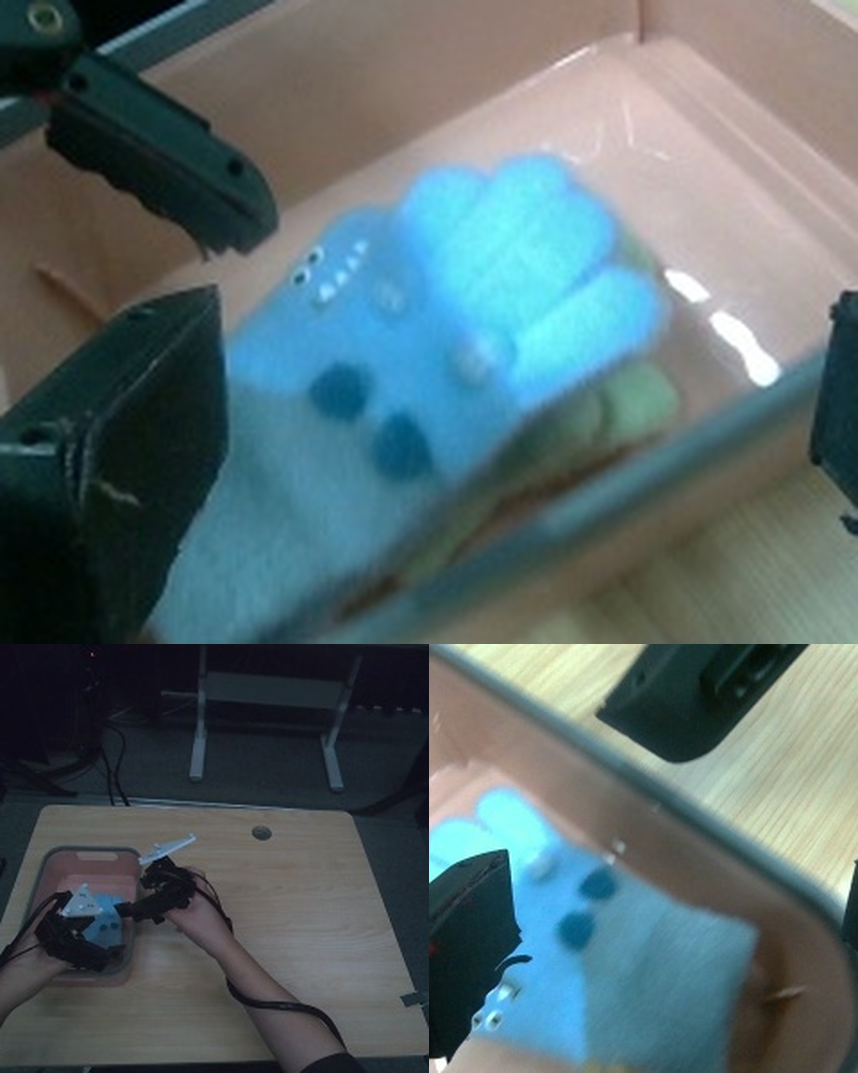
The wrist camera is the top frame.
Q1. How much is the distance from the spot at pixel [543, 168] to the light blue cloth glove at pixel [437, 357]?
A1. Approx. 2.1 in.

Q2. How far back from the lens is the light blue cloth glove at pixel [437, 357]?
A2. Approx. 6.9 in.

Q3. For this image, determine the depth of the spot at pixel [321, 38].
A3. Approx. 10.0 in.

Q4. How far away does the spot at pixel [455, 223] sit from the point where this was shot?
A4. Approx. 7.5 in.

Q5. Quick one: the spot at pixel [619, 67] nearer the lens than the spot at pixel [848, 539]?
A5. No.

